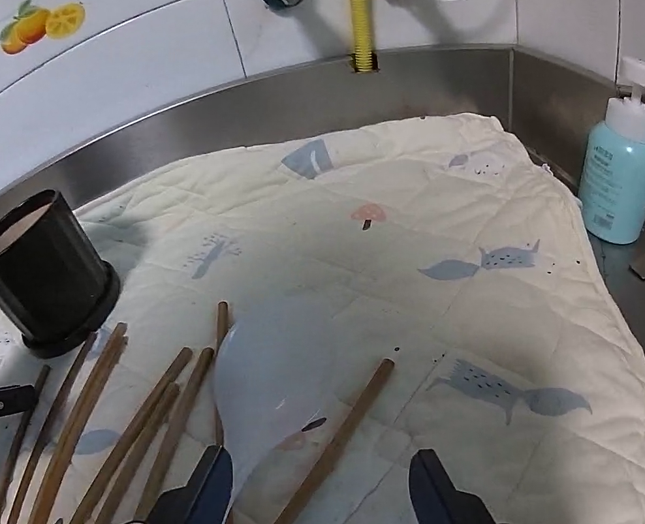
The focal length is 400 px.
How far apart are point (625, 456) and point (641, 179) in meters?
0.215

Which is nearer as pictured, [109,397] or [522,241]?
[109,397]

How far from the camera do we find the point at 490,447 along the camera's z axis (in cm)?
17.2

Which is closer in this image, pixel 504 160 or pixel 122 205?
pixel 504 160

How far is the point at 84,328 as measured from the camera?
290 millimetres

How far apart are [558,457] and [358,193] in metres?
0.270

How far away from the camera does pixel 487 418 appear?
0.184m

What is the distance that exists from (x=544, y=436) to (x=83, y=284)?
1.126 ft

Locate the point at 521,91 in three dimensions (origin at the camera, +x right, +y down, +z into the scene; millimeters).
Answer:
(230, -215, 404)

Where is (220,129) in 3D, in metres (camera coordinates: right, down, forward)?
(-0.103, -0.141, 0.392)

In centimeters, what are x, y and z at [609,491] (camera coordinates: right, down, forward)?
(14.7, 10.5, 13.8)

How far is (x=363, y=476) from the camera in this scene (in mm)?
172

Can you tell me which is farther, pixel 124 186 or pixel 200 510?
pixel 124 186

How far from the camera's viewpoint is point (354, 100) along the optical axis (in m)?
0.405

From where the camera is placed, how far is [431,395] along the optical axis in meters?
0.201

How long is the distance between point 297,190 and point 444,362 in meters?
0.230

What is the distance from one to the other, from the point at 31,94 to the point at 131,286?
0.256 meters

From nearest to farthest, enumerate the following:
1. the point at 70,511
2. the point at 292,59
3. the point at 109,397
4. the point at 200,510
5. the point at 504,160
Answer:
the point at 200,510, the point at 70,511, the point at 109,397, the point at 504,160, the point at 292,59

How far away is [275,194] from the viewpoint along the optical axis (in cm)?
38.6

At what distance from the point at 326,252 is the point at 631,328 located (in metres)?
0.238

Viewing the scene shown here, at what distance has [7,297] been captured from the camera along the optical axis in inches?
9.57

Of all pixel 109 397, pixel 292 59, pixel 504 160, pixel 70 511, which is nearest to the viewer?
pixel 70 511

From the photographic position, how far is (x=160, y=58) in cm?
35.1
